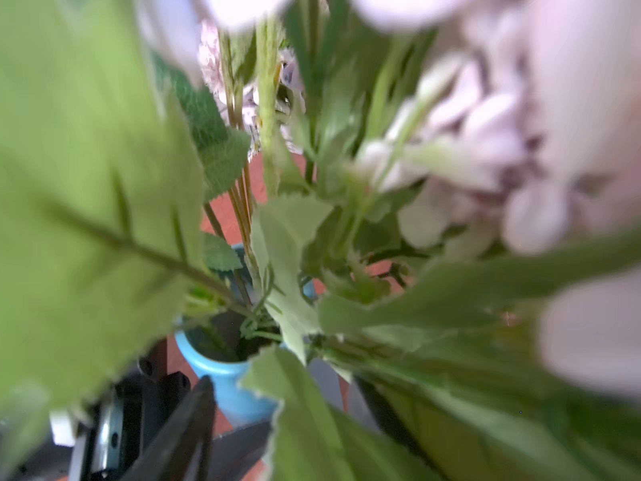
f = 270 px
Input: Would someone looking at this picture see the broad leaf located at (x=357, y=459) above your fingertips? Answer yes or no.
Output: no
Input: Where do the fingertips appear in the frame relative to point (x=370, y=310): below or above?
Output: below
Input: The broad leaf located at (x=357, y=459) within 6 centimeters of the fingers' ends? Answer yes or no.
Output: yes
